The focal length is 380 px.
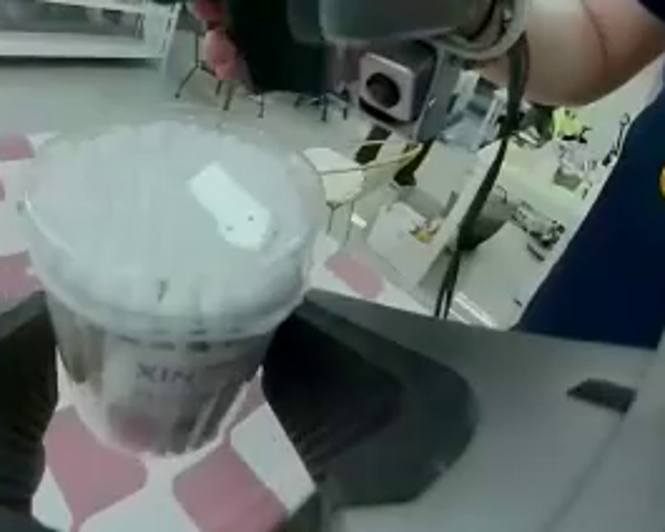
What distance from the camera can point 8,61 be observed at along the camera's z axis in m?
1.941

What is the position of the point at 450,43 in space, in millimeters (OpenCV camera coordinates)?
(57, -87, 152)

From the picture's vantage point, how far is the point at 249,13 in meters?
0.129

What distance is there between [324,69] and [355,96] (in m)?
0.022

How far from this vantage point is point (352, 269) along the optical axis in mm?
591

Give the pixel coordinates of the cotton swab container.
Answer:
[171,232]

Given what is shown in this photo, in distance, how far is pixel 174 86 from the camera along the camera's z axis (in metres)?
3.000

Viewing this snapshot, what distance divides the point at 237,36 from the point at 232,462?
32.2cm

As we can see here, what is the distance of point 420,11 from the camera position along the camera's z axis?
0.088 metres

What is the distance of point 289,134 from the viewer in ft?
10.532

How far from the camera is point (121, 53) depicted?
279.5 centimetres

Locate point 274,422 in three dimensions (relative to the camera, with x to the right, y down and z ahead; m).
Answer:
(-0.044, 0.145, 0.369)

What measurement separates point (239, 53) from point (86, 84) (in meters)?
3.116

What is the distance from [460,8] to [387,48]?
66 millimetres

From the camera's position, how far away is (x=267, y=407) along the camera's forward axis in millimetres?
376
